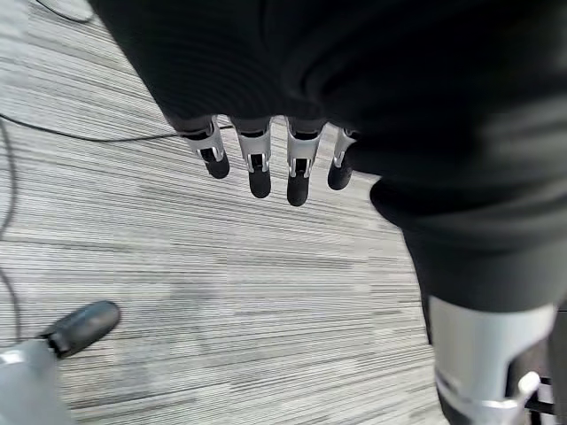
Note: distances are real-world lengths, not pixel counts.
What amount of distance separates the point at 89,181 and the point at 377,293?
0.829 meters

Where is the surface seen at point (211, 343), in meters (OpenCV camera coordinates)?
(-0.170, 0.253, 0.603)

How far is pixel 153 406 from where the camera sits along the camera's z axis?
532 mm

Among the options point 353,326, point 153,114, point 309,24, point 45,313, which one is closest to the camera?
point 309,24

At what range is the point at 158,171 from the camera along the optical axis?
0.598 m

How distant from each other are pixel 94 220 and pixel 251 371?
463 mm

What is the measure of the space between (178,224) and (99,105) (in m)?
0.283

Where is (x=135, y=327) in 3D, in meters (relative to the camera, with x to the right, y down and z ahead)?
(-0.298, 0.192, 0.535)

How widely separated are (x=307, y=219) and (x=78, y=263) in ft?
1.734

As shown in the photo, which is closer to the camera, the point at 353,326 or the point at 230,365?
the point at 230,365

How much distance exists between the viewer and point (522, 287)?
63 mm

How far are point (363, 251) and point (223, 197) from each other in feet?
1.590

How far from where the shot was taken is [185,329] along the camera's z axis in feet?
1.906

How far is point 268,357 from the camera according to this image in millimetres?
670

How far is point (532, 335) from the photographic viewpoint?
0.070 meters

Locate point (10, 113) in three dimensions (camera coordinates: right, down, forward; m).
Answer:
(-0.500, -0.205, 0.488)

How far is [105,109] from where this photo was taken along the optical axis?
567mm

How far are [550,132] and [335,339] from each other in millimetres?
814

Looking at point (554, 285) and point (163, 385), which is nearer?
point (554, 285)

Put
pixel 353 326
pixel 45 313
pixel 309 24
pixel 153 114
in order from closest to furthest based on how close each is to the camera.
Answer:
1. pixel 309 24
2. pixel 45 313
3. pixel 153 114
4. pixel 353 326

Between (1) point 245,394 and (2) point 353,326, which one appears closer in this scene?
(1) point 245,394

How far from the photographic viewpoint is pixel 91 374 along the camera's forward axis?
492mm

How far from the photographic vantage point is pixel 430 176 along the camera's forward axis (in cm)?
5.7
